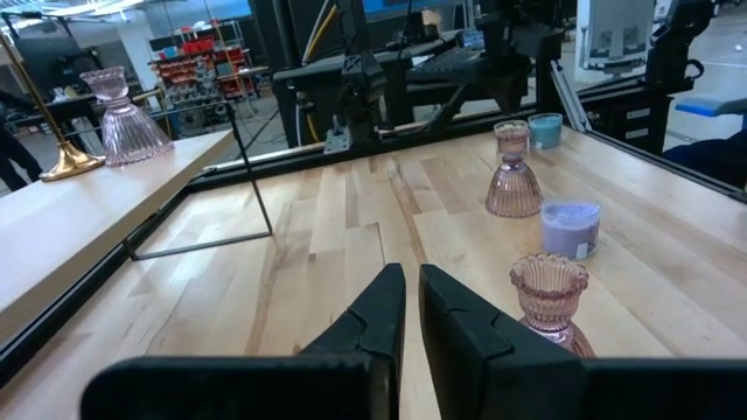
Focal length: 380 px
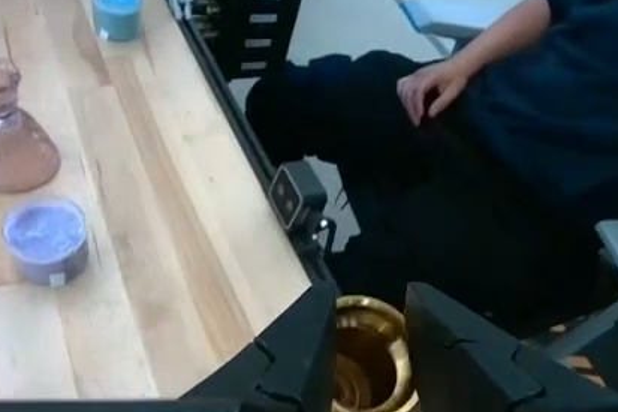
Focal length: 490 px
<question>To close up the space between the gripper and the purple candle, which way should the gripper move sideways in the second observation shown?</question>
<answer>left</answer>
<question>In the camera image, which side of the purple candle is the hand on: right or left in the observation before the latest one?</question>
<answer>left</answer>
